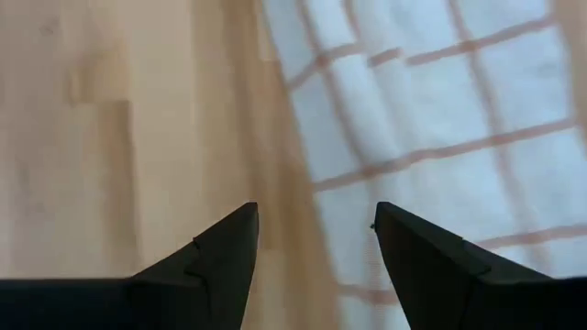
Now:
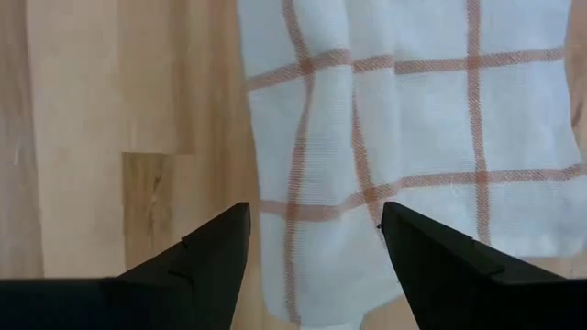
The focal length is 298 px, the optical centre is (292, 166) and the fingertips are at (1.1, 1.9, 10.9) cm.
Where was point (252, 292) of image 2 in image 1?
out of view
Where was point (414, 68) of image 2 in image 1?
[448, 152]
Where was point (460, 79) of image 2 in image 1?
[488, 155]
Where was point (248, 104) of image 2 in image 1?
[317, 202]
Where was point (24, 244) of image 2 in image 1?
out of view
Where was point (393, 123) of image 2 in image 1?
[438, 200]
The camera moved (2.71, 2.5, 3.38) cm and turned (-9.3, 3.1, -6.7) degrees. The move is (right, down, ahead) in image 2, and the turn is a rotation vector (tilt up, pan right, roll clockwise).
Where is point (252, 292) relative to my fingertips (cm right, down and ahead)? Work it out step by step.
Same point in image 1: out of view, so can't triangulate
Depth ≈ 17.9 cm
Right of the camera = (x − centre x) × depth ÷ focal length = (252 − 292) × 17.9 ÷ 298 = -2.4 cm
Down from the camera = (y − centre y) × depth ÷ focal length = (292 − 166) × 17.9 ÷ 298 = 7.6 cm
From the fingertips = (right, down, depth) − fingertips = (-2.4, 7.6, 17.9) − (1.1, 1.9, 10.9) = (-3.5, 5.7, 7.0) cm
If I closed now, would that point be between the fingertips? no
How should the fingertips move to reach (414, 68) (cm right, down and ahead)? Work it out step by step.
Same point in image 1: (448, 152)
Lens distortion: small
Without the rotation = (448, 152) rotated by (9.3, -3.1, 6.7) degrees = (434, 121)
Parallax in y = 121 − 68 = 53 px
Pixels from centre = 121 − 166 = -45 px
Depth = (focal length × move down − pixels from centre × move ahead) ÷ parallax = (298 × 2.5 − (-45) × 3.38) ÷ 53 = (745 − (-152.1)) ÷ 53 = 897.1 ÷ 53 = 16.9 cm
Right of the camera = (x − centre x) × depth ÷ focal length = (414 − 292) × 16.9 ÷ 298 = 6.9 cm
Down from the camera = (y − centre y) × depth ÷ focal length = (68 − 166) × 16.9 ÷ 298 = -5.6 cm
From the fingertips = (right, down, depth) − fingertips = (6.9, -5.6, 16.9) − (1.1, 1.9, 10.9) = (5.8, -7.5, 6.0) cm
If I closed now, would that point be between the fingertips? no
